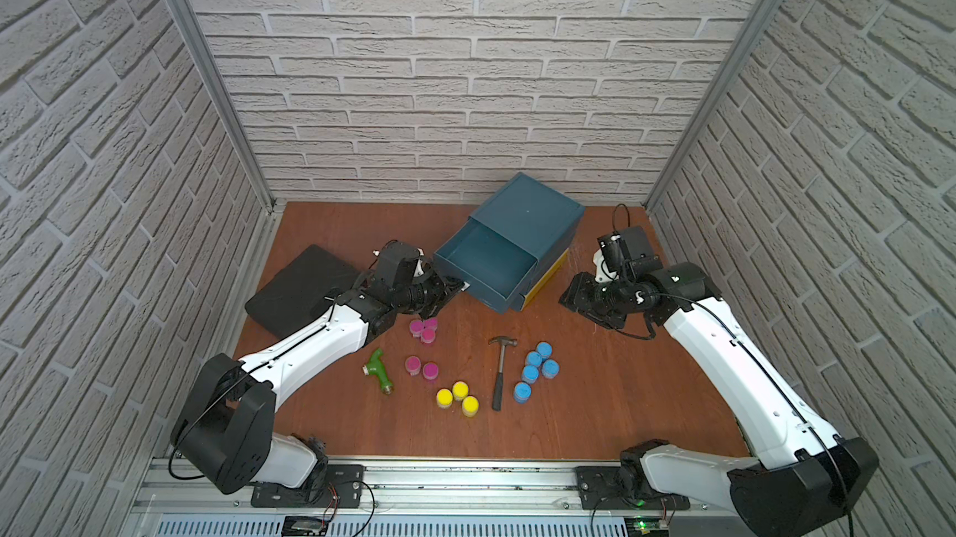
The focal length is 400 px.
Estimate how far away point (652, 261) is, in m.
0.578
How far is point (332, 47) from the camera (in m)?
0.904
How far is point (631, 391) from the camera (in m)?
0.880
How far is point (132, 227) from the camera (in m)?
0.708
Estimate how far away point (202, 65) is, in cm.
90.0
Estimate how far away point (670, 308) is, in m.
0.501
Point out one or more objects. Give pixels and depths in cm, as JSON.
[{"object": "black tool case", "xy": [290, 274], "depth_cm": 101.3}, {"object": "steel claw hammer", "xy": [503, 341], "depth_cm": 93.4}, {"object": "green toy drill", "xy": [375, 367], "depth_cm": 88.8}]
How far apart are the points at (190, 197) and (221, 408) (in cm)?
57.8
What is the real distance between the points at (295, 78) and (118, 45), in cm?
35.2
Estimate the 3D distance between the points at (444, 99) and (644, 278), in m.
0.676
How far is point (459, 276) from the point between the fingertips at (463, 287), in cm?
2.5
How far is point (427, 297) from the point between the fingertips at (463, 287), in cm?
12.0
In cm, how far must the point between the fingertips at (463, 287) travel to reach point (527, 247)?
15.9
